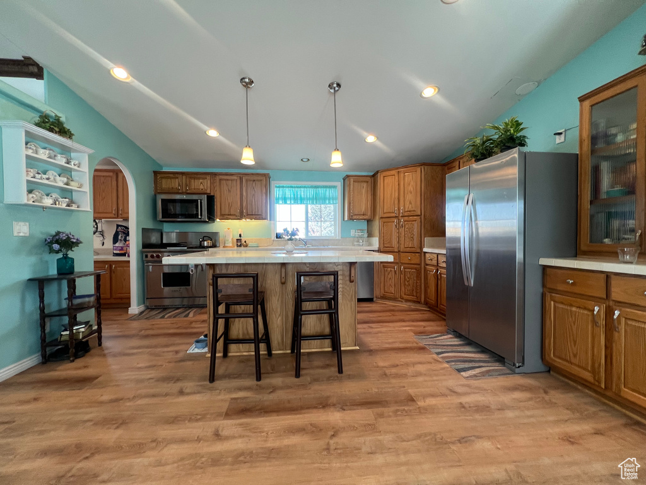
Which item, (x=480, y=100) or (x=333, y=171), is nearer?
(x=480, y=100)

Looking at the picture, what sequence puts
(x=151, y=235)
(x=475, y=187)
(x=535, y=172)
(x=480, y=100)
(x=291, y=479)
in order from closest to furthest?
1. (x=291, y=479)
2. (x=535, y=172)
3. (x=475, y=187)
4. (x=480, y=100)
5. (x=151, y=235)

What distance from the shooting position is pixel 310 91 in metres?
2.90

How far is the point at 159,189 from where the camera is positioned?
4473 mm

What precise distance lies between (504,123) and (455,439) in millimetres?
2460

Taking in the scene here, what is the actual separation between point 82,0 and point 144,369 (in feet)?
9.55

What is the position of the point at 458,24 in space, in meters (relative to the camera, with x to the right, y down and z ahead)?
(1.12, -1.80, 2.15)

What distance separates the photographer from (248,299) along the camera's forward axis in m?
2.06

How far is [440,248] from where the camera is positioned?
3.82 m

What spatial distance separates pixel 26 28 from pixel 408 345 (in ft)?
14.4

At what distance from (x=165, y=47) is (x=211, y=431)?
302 centimetres

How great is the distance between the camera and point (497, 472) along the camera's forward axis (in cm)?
121

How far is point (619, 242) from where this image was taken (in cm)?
186

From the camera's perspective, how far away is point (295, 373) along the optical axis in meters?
2.05

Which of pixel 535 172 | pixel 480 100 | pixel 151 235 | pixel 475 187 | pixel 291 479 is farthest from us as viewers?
pixel 151 235

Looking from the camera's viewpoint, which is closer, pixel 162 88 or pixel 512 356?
pixel 512 356

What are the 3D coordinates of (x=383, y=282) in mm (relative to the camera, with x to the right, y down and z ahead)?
(1060, 698, 4543)

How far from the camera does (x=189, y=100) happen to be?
9.83 ft

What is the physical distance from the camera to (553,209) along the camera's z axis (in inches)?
82.6

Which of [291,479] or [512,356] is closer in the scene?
[291,479]

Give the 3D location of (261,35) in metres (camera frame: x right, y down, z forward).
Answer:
(-0.52, -1.76, 2.21)

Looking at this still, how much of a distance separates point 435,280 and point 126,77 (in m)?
4.40

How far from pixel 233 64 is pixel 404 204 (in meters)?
3.03
